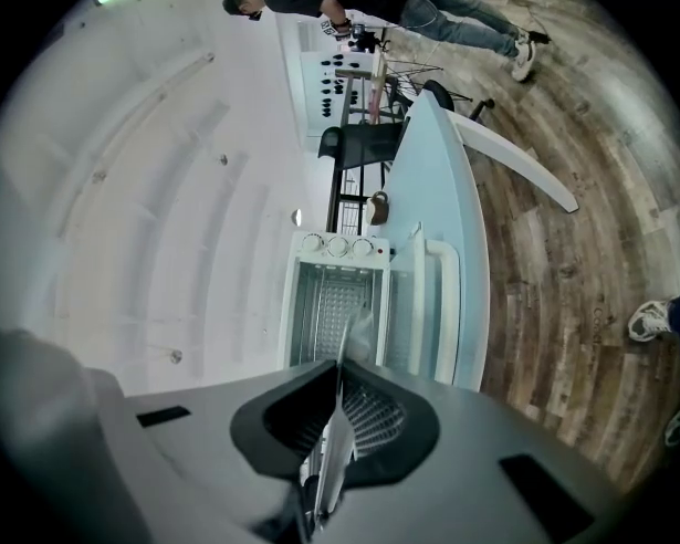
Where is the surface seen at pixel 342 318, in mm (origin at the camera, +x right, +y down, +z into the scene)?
(9, 180, 625)

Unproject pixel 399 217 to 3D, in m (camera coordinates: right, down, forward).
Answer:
(0.168, -0.155, 0.447)

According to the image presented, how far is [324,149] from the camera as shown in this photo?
118.4cm

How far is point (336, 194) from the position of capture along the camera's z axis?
1.254m

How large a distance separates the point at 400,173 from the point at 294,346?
58.4 cm

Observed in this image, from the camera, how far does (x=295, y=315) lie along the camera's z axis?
406 millimetres

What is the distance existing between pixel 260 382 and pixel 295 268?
356 mm

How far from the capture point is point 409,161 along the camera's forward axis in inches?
15.22

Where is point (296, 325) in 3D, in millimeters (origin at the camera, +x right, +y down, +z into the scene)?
(-112, 139, 415)

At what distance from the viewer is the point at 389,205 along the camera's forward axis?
551mm

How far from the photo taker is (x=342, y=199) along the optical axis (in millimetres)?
1279

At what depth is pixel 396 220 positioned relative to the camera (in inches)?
18.69

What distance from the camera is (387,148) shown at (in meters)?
1.077

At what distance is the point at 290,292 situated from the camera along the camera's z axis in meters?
0.394
